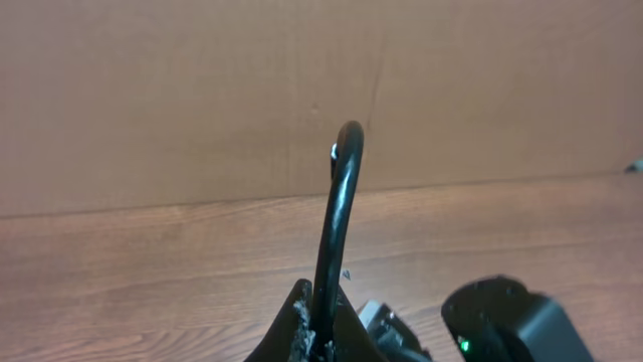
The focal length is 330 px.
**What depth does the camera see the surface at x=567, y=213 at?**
around 71.0 centimeters

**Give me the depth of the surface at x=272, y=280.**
around 58.9 centimeters

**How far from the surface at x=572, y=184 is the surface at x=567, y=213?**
around 10.0 centimeters

